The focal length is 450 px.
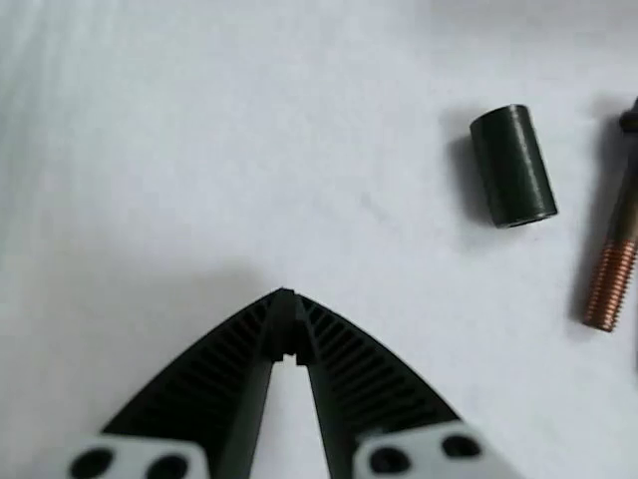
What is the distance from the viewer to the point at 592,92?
6.09 inches

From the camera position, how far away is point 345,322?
0.116m

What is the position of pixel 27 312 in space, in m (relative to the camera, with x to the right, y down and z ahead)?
(-0.092, 0.023, 0.142)

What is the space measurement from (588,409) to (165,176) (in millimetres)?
153

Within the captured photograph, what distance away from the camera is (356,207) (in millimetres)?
148

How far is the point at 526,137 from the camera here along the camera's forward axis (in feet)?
0.447

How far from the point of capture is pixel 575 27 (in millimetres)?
158

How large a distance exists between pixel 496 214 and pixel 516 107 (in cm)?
3.3

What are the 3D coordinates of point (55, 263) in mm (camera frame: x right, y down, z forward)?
(-84, 8, 144)

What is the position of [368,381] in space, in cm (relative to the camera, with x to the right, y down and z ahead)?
(1.0, 3.0, 9.5)

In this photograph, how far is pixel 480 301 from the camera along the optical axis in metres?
0.144

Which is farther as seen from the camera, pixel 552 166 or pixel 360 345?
pixel 552 166

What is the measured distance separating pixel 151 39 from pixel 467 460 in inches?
6.18

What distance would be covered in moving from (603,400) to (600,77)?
0.352 ft

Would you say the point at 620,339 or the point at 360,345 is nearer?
the point at 360,345

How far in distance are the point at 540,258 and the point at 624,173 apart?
41 millimetres

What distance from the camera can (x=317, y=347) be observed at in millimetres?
107

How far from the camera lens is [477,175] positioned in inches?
5.91

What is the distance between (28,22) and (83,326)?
0.108m

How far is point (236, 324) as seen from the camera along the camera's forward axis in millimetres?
115
